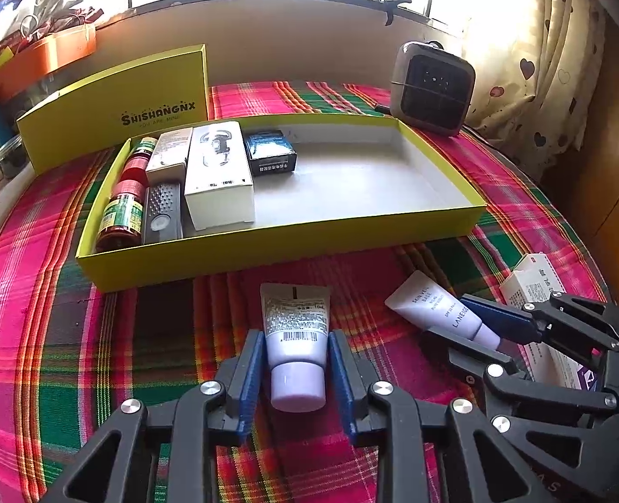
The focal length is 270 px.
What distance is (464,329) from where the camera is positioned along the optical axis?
0.120 meters

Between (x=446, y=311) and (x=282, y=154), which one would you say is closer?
(x=446, y=311)

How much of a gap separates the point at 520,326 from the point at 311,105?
0.370 meters

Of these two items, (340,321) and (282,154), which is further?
(282,154)

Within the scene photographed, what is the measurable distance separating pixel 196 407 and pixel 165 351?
65 mm

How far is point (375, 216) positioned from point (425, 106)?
283mm

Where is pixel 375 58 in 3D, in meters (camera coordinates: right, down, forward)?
(0.162, -0.460, 0.503)

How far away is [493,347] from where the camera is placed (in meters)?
0.112

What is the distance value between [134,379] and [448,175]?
0.271 meters

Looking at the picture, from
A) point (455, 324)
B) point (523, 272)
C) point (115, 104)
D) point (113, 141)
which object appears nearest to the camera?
point (455, 324)

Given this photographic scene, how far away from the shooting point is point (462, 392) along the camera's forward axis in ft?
0.378

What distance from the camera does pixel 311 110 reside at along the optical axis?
33.7 centimetres

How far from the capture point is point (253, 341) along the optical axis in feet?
0.341

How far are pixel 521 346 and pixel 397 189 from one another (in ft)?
0.534

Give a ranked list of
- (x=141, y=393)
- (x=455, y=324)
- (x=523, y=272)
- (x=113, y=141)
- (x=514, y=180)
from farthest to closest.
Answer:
(x=514, y=180)
(x=113, y=141)
(x=523, y=272)
(x=455, y=324)
(x=141, y=393)

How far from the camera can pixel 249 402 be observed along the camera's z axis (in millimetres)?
76

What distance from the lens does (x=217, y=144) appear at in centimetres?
18.3

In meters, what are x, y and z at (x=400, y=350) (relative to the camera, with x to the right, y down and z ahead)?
(0.049, 0.052, 0.131)

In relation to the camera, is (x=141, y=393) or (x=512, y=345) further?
(x=512, y=345)

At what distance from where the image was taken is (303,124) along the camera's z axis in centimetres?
24.2

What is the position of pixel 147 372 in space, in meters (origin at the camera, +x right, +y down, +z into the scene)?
(-0.081, 0.060, 0.106)

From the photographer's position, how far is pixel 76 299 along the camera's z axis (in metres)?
0.123

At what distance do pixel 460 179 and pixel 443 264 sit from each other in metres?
0.080
